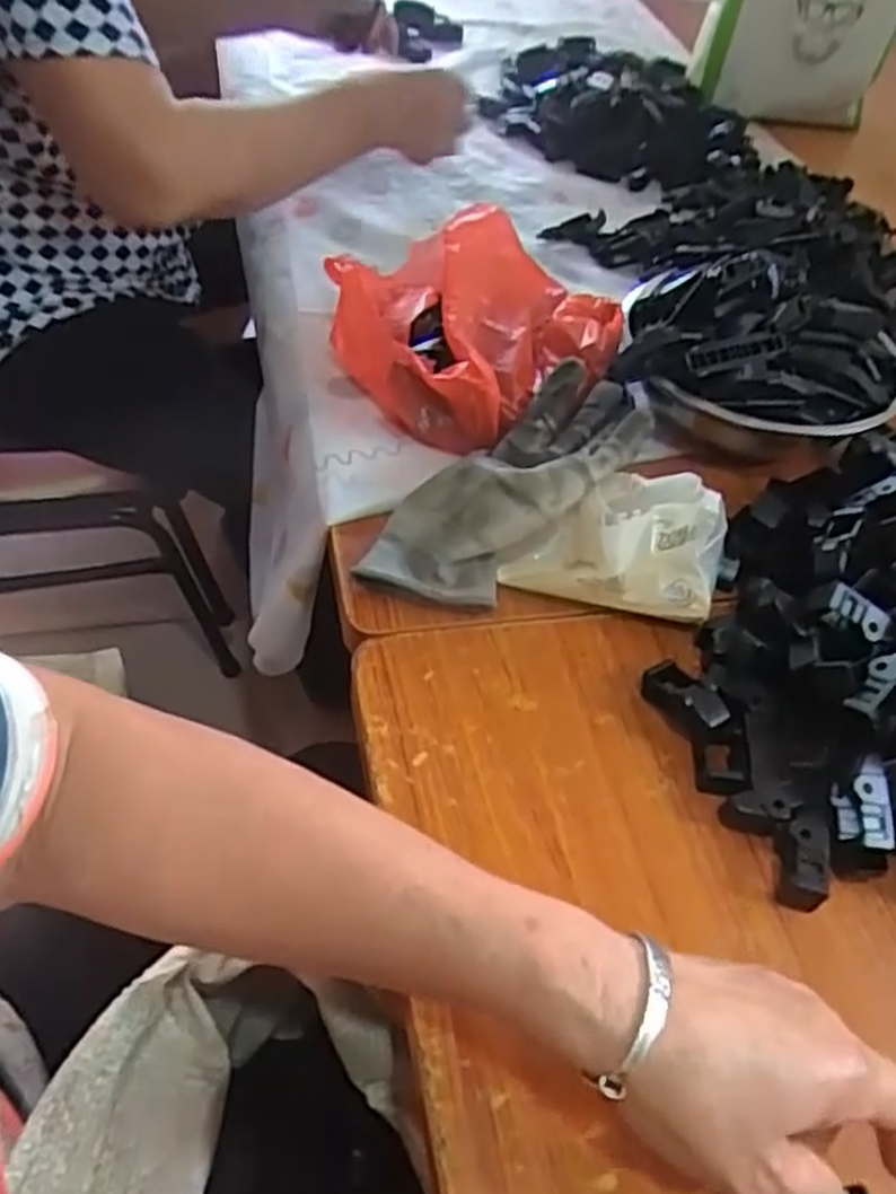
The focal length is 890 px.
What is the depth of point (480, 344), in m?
0.62
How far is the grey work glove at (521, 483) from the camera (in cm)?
56.9
